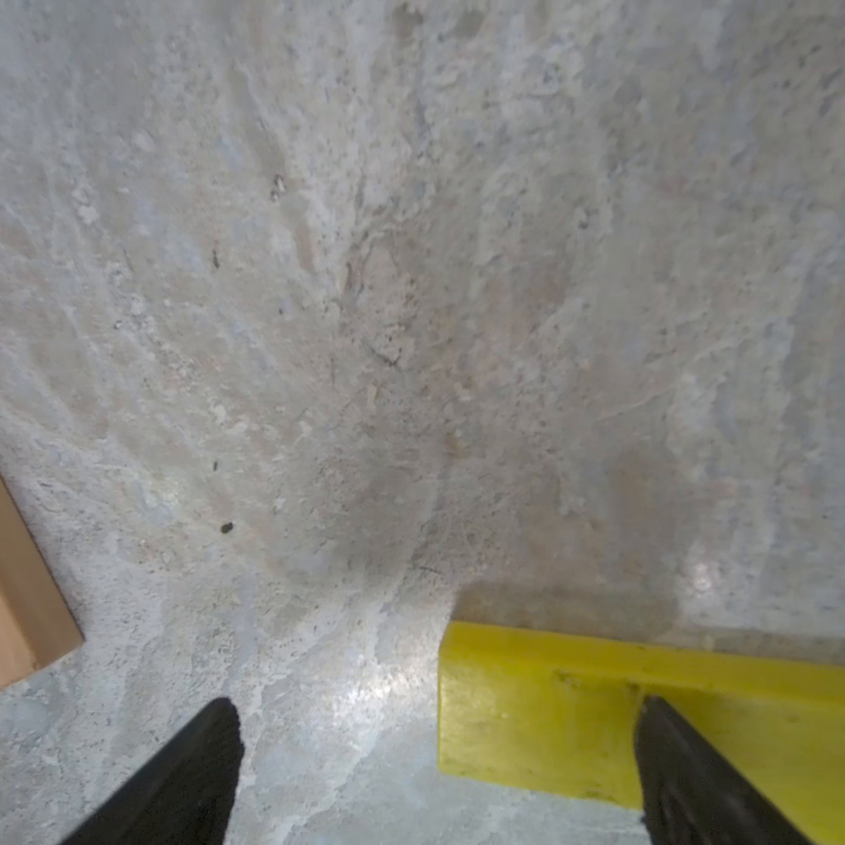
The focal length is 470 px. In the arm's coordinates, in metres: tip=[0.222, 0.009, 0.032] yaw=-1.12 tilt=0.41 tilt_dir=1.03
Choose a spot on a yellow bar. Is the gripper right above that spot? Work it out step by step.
Yellow bar: at (541, 696)
Spot straight below the gripper: (444, 684)
Error right in the image ≈ 0.021 m
Error up in the image ≈ 0.000 m
Image right, in the arm's axes = (cos(yaw), sin(yaw)) = (cos(-1.12), sin(-1.12)) = (0.436, -0.900)
Image up, in the arm's axes = (-sin(yaw), cos(yaw)) = (0.900, 0.436)
Move = error right × image right + error up × image up = 0.021 × (0.436, -0.900) + 0.000 × (0.900, 0.436) = (0.009, -0.019) m
New position = tip + move = (0.222, 0.009) + (0.009, -0.019) = (0.231, -0.010) m
Distance to move = √(0.009² + (-0.019)²) = 0.021 m
Lined up (within 0.02 m)? 0.021 ≥ 0.02, so no
